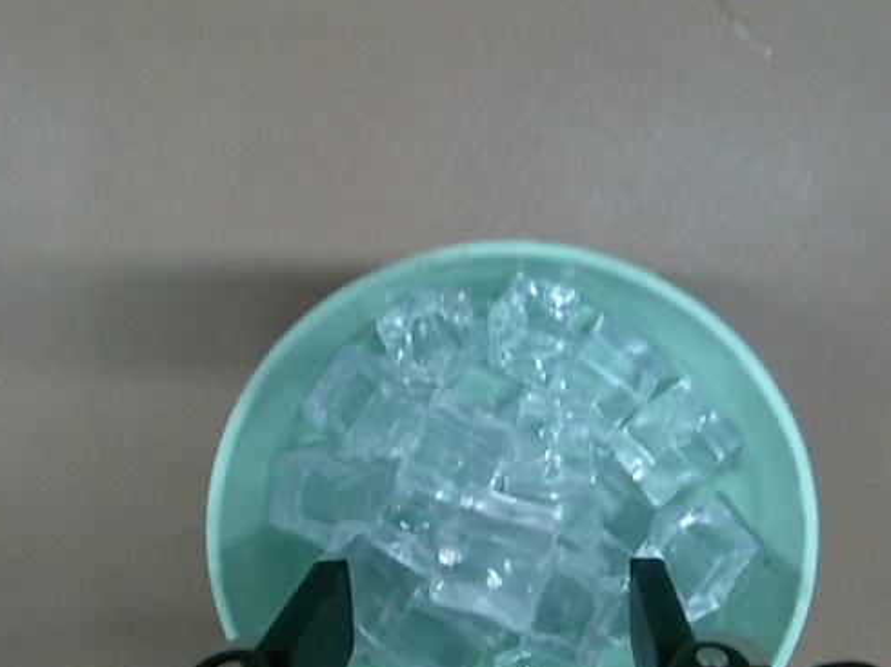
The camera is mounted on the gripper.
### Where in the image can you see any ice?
<515, 478>

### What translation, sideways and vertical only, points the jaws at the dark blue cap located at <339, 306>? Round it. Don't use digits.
Dark blue cap not found

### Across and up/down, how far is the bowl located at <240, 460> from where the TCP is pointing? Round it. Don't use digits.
Six centimetres to the left, three centimetres up

